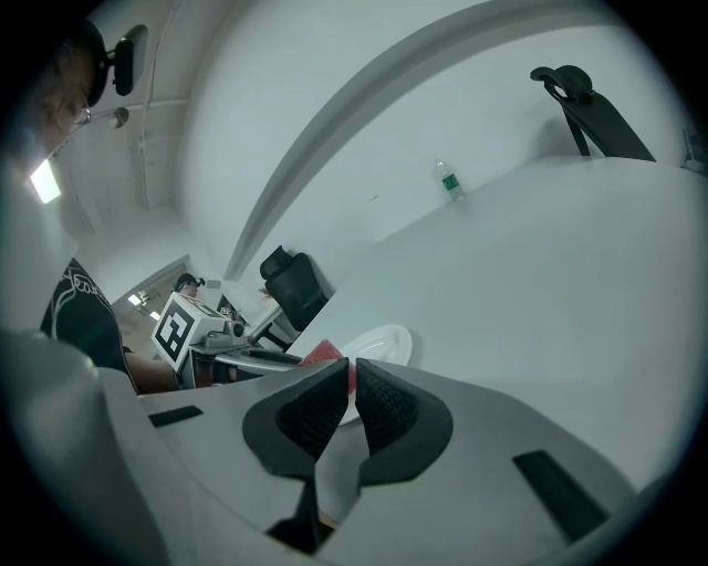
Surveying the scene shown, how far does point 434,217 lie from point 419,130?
1.431ft

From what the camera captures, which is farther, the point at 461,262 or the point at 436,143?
the point at 436,143

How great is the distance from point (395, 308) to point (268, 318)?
1.462 meters

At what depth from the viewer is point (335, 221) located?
3.433ft

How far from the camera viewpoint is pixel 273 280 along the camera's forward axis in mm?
1369

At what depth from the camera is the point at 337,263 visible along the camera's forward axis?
122.8cm

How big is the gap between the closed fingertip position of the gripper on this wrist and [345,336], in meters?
0.210

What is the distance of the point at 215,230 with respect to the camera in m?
1.468

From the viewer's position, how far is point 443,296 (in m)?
0.227

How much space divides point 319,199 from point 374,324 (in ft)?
3.200

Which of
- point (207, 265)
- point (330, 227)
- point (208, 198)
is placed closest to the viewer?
point (330, 227)

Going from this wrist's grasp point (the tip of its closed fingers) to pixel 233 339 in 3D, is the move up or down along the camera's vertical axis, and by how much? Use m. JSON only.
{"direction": "down", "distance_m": 0.022}

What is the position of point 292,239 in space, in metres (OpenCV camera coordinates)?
(-0.502, -0.328, 1.277)

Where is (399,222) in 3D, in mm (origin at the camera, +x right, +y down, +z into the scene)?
(253, -322, 891)

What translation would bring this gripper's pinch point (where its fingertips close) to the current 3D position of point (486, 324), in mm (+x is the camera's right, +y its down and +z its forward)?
(143, -7, 37)

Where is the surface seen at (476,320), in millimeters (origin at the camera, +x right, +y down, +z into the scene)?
(133, 44, 156)

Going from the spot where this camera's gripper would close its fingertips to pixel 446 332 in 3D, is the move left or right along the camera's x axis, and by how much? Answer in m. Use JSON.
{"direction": "right", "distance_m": 0.112}

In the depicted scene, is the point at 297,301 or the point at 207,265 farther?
the point at 207,265

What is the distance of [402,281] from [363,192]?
72.6 cm

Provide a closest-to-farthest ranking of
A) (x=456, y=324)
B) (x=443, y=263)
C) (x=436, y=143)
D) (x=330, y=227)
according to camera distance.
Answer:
(x=456, y=324), (x=443, y=263), (x=436, y=143), (x=330, y=227)

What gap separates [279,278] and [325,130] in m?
1.130

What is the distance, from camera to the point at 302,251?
1.306 meters

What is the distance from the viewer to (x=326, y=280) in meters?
1.370

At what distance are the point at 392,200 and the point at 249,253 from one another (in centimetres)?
157.4

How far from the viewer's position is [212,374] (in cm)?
12.5

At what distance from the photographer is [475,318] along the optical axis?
0.159 m

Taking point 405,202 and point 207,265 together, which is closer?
point 405,202
